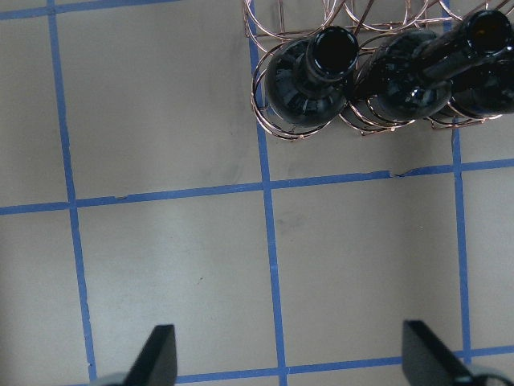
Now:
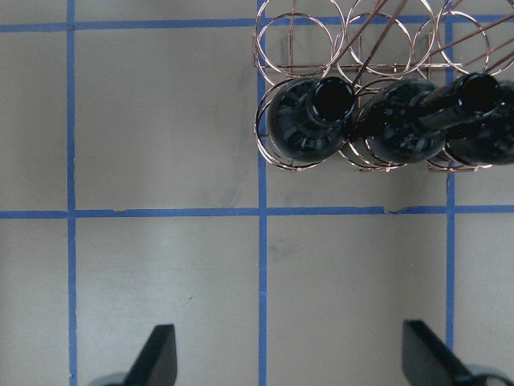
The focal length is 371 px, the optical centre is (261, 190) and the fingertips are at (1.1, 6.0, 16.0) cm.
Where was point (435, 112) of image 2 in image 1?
[439, 61]
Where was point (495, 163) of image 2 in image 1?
[503, 113]
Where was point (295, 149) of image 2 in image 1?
[296, 114]
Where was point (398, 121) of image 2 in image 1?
[401, 75]
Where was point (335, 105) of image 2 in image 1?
[338, 57]
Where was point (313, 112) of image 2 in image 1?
[316, 67]
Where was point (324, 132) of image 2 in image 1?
[325, 91]
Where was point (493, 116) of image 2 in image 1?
[500, 61]
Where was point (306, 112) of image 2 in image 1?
[306, 72]
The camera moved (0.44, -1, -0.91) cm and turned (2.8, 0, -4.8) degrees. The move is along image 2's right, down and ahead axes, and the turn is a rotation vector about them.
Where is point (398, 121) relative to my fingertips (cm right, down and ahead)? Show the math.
In image 1: (401, 75)
Lens distortion: small
With the camera's turn undone = (401, 75) rotated by (-2.8, 0, 4.8) degrees = (407, 106)
Disparity in y = 106 − 121 = -15 px
Pixels from centre = 106 − 190 = -84 px
Depth = (focal length × move down − pixels from centre × move ahead) ÷ disparity = (371 × (-1) − (-84) × (-0.91)) ÷ (-15) = (-371 − 76.44) ÷ (-15) = -447.44 ÷ (-15) = 29.8 cm
Right of the camera = (x − centre x) × depth ÷ focal length = (398 − 261) × 29.8 ÷ 371 = 11.0 cm
Down from the camera = (y − centre y) × depth ÷ focal length = (121 − 190) × 29.8 ÷ 371 = -5.5 cm
Offset = (right, down, depth) − fingertips = (11.0, -5.5, 29.8) − (1.1, 6.0, 16.0) = (9.9, -11.5, 13.8) cm
Between the fingers? no
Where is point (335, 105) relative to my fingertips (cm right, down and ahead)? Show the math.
In image 1: (338, 57)
Lens distortion: small
With the camera's turn undone = (338, 57) rotated by (-2.8, 0, 4.8) degrees = (347, 84)
Disparity in y = 84 − 105 = -21 px
Pixels from centre = 84 − 190 = -106 px
Depth = (focal length × move down − pixels from centre × move ahead) ÷ disparity = (371 × (-1) − (-106) × (-0.91)) ÷ (-21) = (-371 − 96.46) ÷ (-21) = -467.46 ÷ (-21) = 22.3 cm
Right of the camera = (x − centre x) × depth ÷ focal length = (335 − 261) × 22.3 ÷ 371 = 4.4 cm
Down from the camera = (y − centre y) × depth ÷ focal length = (105 − 190) × 22.3 ÷ 371 = -5.1 cm
Offset = (right, down, depth) − fingertips = (4.4, -5.1, 22.3) − (1.1, 6.0, 16.0) = (3.3, -11.1, 6.3) cm
Between the fingers? no
